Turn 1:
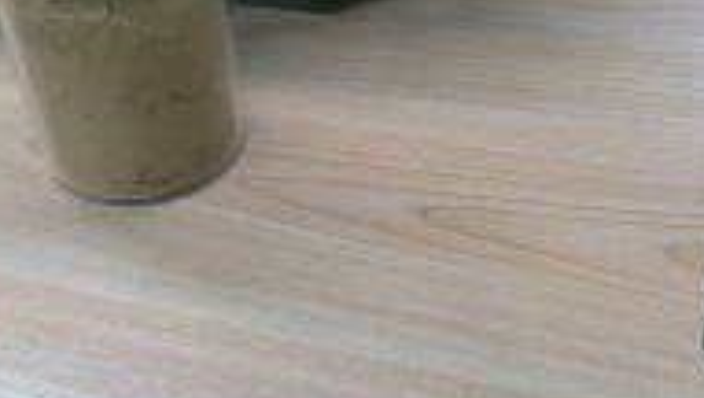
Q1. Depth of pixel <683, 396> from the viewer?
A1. 122 mm

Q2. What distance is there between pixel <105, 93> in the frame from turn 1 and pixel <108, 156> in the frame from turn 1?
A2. 13 mm

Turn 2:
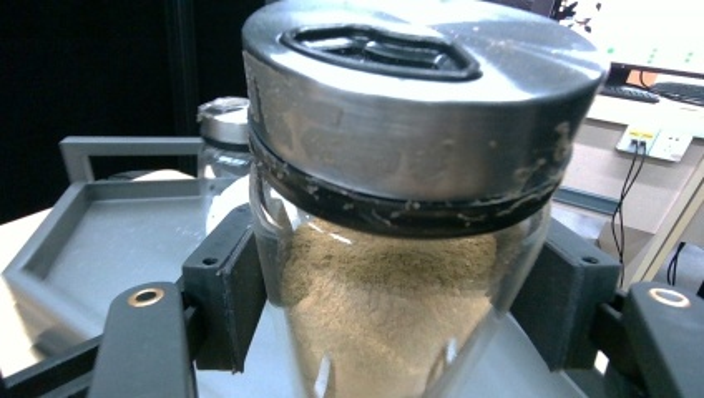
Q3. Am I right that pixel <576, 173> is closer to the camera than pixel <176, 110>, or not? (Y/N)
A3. Y

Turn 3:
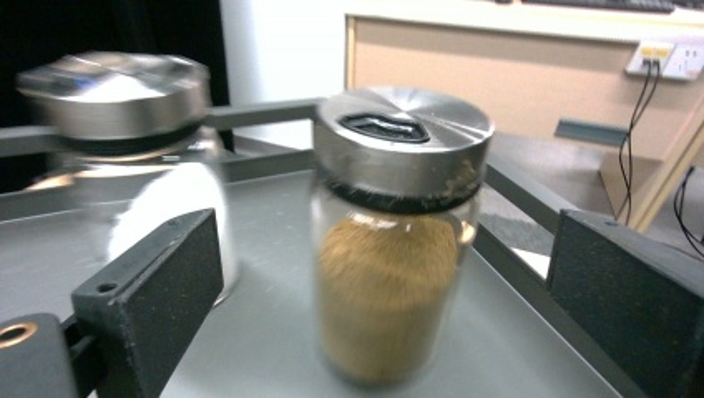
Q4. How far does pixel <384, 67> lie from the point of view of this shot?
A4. 1436 mm

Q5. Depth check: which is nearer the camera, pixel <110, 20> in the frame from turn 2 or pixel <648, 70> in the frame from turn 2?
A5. pixel <110, 20> in the frame from turn 2

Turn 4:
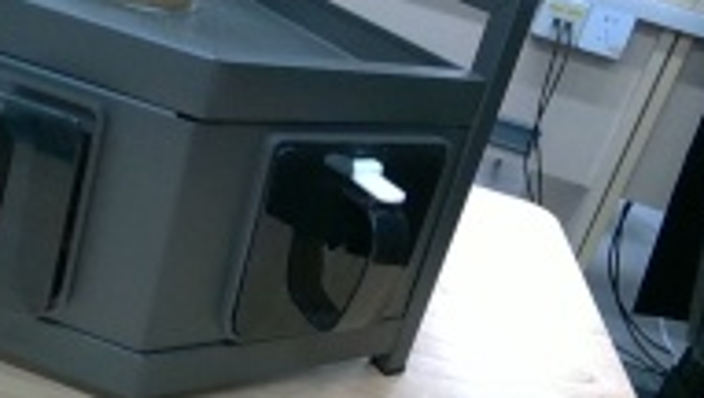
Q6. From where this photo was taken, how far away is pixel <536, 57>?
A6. 1621 mm

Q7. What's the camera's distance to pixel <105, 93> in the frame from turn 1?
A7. 140 mm

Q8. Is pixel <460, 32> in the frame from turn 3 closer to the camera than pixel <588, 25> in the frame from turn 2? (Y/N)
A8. Y

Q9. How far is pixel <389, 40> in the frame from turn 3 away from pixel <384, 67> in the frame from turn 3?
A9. 102 mm

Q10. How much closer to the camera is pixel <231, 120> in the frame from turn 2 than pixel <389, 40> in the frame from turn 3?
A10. 1120 mm

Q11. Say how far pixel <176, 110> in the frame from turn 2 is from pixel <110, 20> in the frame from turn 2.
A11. 413 mm

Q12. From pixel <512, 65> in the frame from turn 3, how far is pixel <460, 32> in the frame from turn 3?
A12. 210 mm

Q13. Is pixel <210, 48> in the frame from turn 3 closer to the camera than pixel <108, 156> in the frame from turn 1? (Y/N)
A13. N

